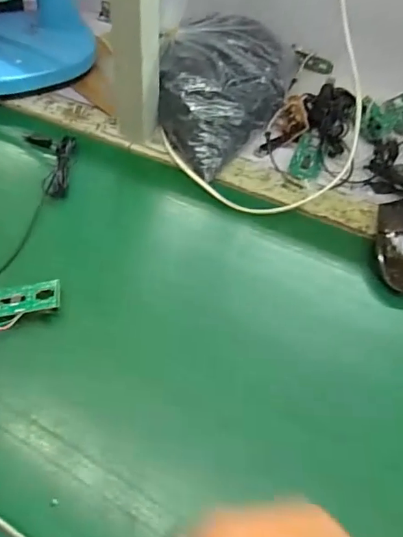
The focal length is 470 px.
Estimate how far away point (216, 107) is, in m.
0.550
